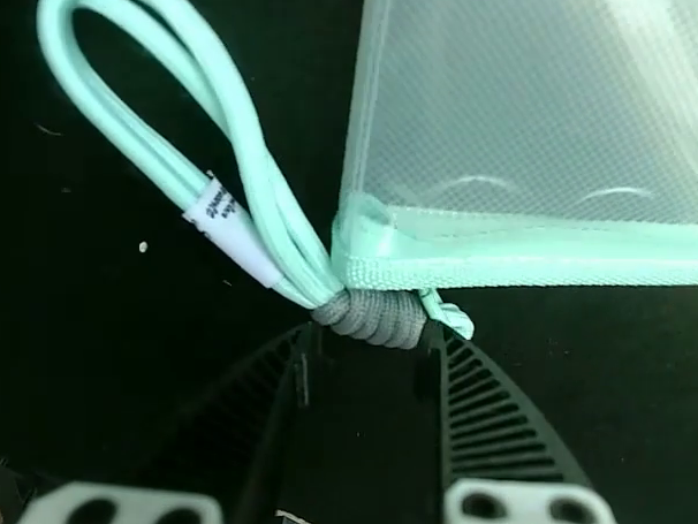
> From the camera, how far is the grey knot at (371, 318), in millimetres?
150 mm
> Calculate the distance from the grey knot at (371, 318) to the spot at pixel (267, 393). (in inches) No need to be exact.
2 in
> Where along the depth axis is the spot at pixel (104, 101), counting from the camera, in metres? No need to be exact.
0.12 m
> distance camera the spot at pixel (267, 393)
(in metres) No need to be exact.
0.11 m
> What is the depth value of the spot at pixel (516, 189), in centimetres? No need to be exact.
14 cm
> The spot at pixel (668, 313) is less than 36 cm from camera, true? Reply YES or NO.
YES
